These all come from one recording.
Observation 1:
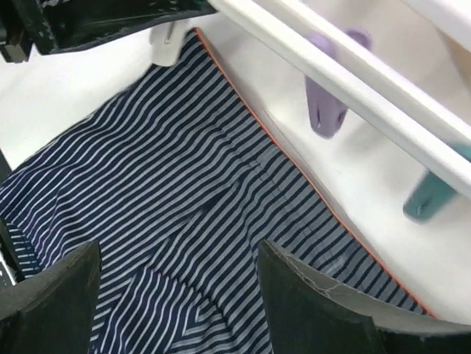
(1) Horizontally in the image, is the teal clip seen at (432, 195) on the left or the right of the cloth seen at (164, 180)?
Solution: right
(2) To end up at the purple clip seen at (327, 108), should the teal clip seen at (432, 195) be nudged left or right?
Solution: left
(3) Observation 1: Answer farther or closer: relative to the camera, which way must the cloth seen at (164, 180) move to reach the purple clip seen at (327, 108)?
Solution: closer
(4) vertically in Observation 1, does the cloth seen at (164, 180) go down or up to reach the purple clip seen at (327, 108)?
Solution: up
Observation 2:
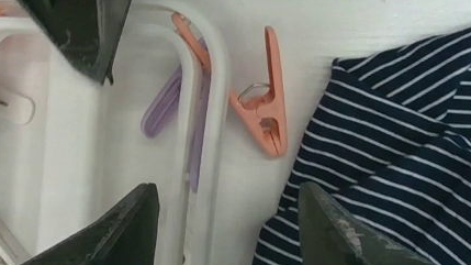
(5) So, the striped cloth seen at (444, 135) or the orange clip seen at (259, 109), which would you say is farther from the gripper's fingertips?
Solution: striped cloth
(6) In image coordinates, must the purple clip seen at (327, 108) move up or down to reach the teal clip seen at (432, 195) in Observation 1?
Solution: down
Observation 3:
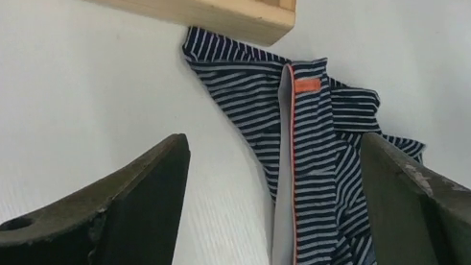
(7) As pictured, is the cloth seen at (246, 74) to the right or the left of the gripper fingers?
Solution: left
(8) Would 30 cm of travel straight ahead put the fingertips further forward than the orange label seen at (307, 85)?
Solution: yes
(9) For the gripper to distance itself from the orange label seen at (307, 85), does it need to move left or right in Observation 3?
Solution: left
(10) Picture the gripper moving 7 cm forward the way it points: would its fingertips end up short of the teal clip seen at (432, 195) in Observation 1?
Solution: no
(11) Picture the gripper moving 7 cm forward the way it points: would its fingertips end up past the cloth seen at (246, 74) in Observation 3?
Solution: no
